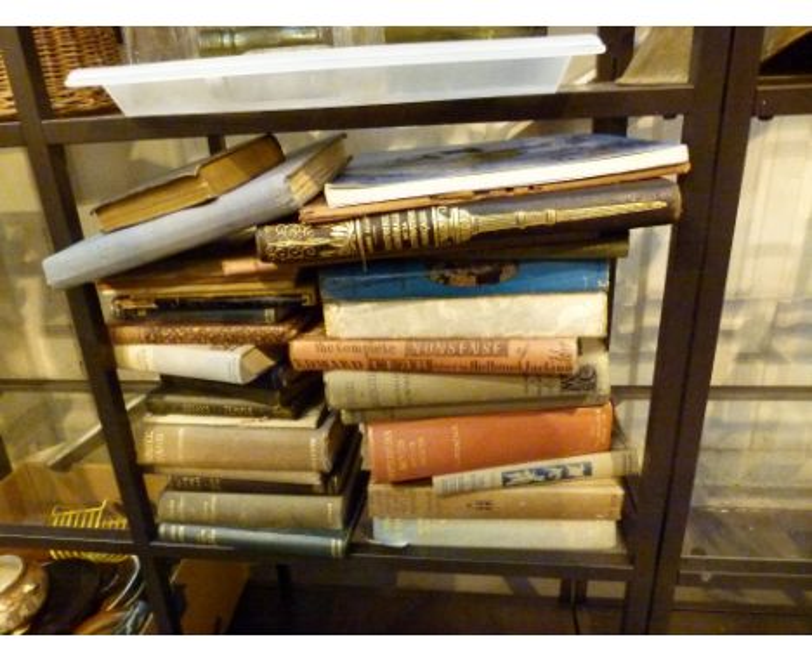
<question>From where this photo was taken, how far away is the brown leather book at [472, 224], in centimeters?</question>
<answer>53.3 centimeters.</answer>
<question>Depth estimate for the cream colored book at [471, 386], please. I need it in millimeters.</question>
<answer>615 millimeters.</answer>
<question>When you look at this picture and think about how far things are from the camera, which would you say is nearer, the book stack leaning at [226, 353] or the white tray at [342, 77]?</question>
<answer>The white tray.</answer>
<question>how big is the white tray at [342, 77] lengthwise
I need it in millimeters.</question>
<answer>350 millimeters.</answer>
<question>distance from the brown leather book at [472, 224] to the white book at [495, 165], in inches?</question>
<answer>2.2 inches.</answer>
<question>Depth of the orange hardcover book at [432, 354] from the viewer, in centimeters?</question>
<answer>60.1 centimeters.</answer>
